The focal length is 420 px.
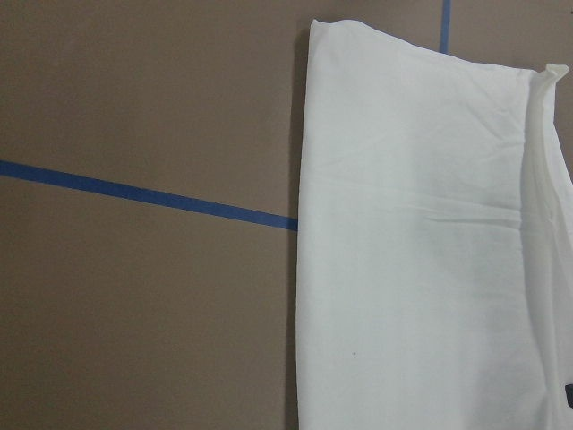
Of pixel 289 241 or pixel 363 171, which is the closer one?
pixel 289 241

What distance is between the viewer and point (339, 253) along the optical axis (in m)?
0.343

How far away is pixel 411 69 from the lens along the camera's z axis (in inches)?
15.72

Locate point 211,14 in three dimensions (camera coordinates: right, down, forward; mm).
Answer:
(-61, -163, 335)

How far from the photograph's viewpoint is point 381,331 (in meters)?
0.352

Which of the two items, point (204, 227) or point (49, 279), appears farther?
point (204, 227)

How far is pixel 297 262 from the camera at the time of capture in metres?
0.331

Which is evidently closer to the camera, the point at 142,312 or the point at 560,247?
the point at 142,312

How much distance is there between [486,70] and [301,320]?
1.067 feet

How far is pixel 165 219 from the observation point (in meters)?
0.305

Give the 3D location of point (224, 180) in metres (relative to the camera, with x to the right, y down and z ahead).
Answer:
(-0.049, -0.029, 0.323)

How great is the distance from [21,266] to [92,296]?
0.048 meters

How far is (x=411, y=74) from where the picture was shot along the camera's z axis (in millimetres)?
398

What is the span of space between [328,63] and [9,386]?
336mm

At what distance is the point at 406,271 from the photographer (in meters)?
0.367

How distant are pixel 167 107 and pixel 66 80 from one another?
0.070 m

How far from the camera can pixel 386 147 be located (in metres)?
0.378

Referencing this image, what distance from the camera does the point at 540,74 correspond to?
1.522ft

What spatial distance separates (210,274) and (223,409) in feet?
0.322

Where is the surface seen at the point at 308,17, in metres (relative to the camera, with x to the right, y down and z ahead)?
(0.019, -0.176, 0.367)

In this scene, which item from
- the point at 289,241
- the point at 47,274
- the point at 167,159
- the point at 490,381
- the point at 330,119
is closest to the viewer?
the point at 47,274

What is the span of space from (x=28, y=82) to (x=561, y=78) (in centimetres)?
53.5

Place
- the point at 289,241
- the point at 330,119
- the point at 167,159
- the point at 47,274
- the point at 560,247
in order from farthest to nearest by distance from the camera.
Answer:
1. the point at 560,247
2. the point at 330,119
3. the point at 289,241
4. the point at 167,159
5. the point at 47,274
